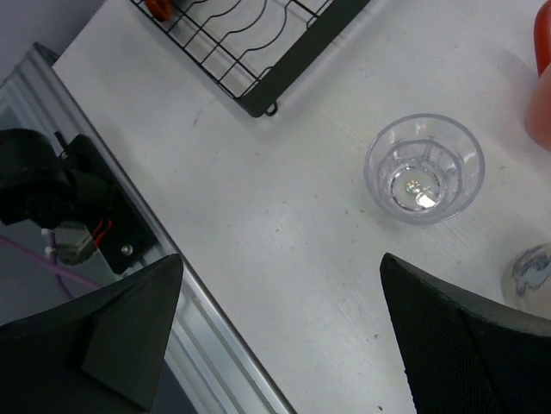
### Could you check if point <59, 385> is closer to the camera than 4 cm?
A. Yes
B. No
B

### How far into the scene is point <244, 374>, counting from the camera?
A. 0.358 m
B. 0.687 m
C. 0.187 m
A

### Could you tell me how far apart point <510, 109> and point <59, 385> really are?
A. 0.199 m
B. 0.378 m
B

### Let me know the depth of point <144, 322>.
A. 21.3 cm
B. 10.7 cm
B

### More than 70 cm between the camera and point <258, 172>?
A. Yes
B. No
B

